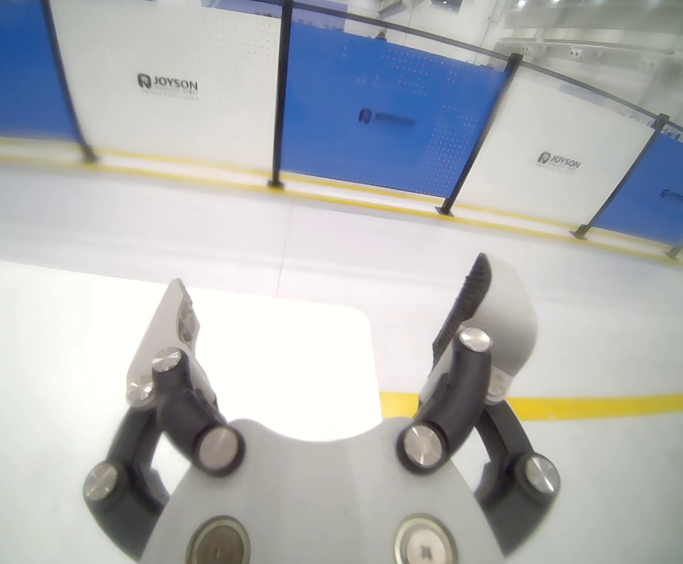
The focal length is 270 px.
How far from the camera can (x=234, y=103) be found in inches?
66.46

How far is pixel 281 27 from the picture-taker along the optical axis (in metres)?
1.425

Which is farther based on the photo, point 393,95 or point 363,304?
point 393,95

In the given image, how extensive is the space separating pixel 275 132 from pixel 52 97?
159.1 centimetres

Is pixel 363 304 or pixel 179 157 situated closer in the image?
pixel 363 304

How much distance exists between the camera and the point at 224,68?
1546 millimetres

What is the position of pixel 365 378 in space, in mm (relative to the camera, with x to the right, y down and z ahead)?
(33, 142, 406)

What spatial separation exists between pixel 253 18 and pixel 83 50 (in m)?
1.126

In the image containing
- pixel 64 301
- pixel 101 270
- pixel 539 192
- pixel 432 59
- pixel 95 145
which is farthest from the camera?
pixel 539 192

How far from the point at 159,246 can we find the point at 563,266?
2707 mm

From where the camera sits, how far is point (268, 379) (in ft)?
1.224

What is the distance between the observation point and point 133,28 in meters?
1.350

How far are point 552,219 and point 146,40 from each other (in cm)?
344.6

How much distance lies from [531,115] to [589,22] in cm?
67.9

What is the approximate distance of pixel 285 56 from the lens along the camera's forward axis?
1520 millimetres

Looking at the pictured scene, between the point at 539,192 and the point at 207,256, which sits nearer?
the point at 207,256

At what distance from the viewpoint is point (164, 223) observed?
1.501m

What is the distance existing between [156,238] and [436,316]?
1561 mm

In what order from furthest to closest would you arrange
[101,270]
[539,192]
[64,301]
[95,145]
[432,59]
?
[539,192]
[95,145]
[432,59]
[101,270]
[64,301]

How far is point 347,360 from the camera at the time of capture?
0.420 m

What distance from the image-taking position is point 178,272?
1.283 meters

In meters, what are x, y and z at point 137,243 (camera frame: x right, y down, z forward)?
(-1.096, -0.203, 1.360)

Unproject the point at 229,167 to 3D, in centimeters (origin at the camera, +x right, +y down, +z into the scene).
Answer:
(-87.4, -88.3, 199.2)
